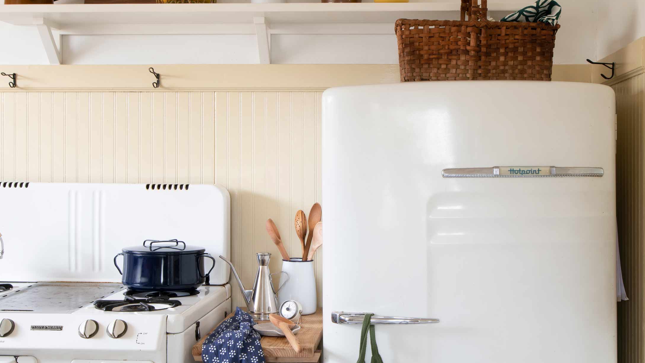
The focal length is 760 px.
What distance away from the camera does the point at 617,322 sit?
6.80ft

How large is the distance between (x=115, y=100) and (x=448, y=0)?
1.13 metres

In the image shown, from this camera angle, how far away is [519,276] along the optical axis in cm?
178

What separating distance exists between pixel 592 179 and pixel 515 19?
21.4 inches

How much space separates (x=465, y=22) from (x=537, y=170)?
461 mm

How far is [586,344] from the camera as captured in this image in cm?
179

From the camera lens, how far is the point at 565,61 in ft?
7.87

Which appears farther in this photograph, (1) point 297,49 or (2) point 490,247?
(1) point 297,49

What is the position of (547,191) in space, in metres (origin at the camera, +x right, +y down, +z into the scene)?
(0.54, 0.02, 1.77)

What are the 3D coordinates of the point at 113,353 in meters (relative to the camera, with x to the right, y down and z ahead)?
(-0.51, 0.42, 1.88)

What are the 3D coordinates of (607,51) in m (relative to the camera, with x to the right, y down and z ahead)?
(0.87, -0.40, 2.28)

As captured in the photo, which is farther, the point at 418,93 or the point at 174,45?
the point at 174,45

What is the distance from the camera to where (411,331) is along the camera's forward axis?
1806mm

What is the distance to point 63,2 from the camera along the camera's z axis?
101 inches

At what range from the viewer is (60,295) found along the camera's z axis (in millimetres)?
2255

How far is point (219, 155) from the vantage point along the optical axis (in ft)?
8.24

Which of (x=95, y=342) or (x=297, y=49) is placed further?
(x=297, y=49)

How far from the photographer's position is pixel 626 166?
2.10 meters

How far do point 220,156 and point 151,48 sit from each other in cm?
42

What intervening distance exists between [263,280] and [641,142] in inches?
44.7

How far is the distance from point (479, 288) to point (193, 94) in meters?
1.21
